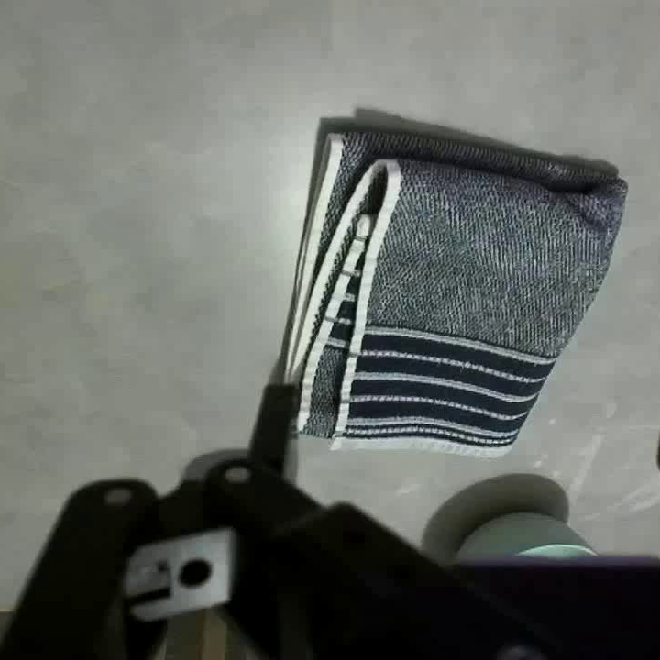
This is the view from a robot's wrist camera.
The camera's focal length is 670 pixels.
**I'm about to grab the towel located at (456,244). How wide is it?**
Looks like 211mm.

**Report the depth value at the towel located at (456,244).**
I'd say 446mm.

